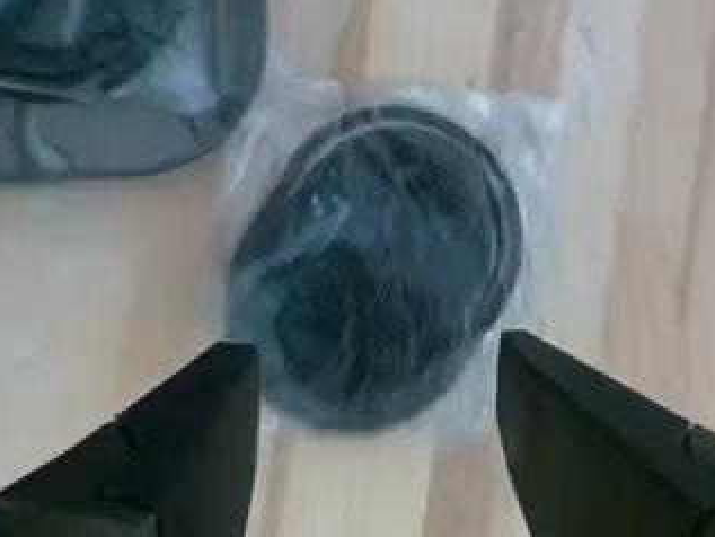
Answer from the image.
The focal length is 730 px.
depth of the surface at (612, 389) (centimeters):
8.7
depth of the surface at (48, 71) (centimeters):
20.5
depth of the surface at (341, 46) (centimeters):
22.2
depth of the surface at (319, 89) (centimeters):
22.0
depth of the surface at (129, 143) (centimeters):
21.1
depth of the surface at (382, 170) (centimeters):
21.6
